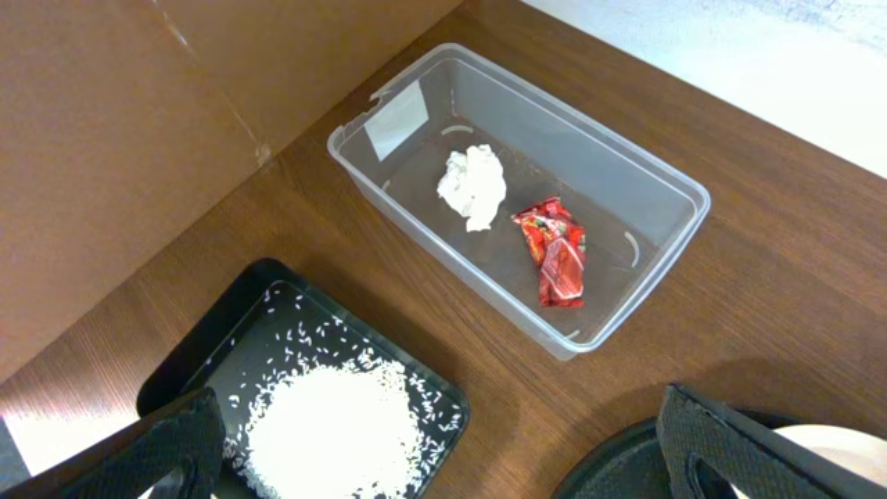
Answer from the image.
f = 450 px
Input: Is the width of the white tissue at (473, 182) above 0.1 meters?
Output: no
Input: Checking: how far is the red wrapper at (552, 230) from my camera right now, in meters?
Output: roughly 0.442 meters
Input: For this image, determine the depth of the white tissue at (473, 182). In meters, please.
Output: roughly 0.484 meters
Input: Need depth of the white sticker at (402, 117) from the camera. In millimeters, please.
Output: roughly 507 millimeters
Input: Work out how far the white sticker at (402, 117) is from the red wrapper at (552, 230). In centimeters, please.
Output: roughly 21.2 centimeters
